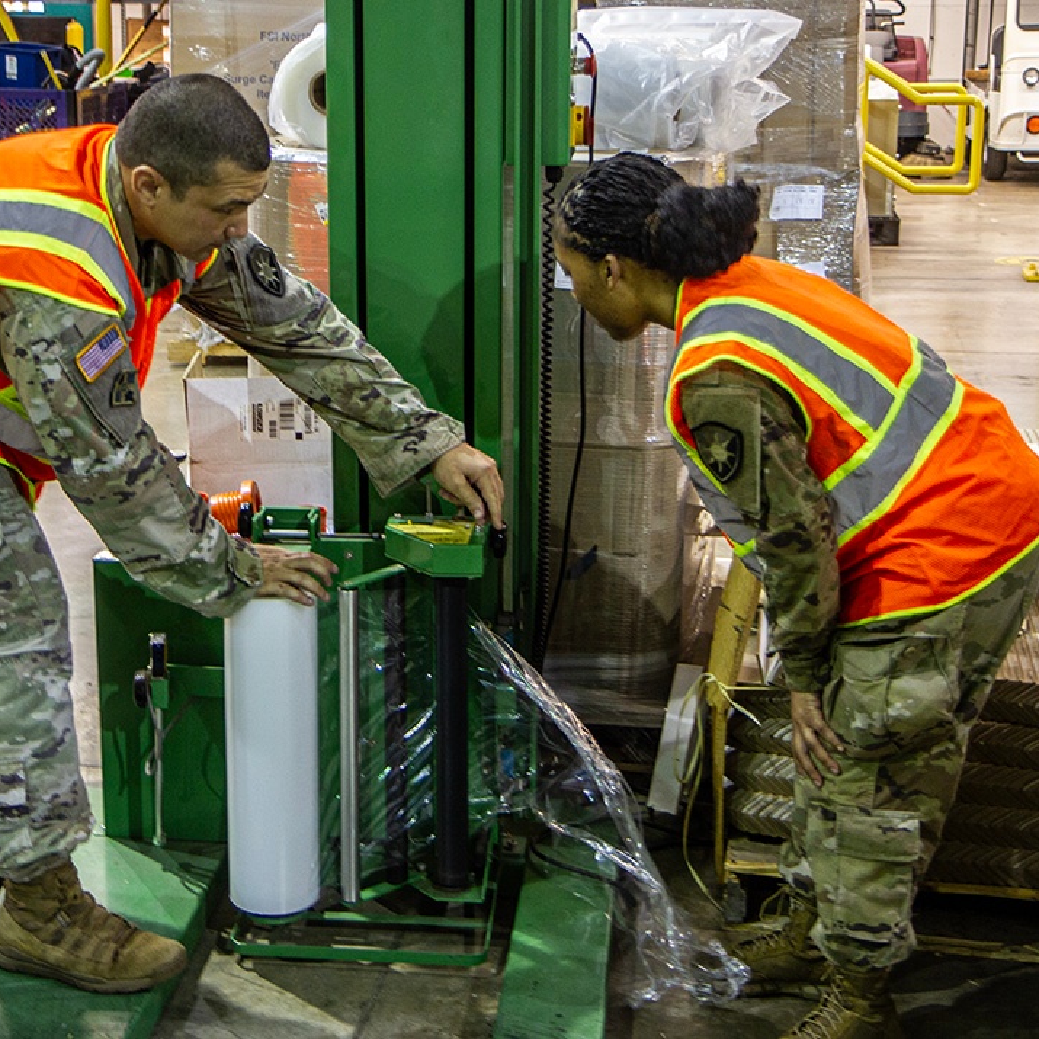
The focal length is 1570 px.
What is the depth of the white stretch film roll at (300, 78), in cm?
384.4
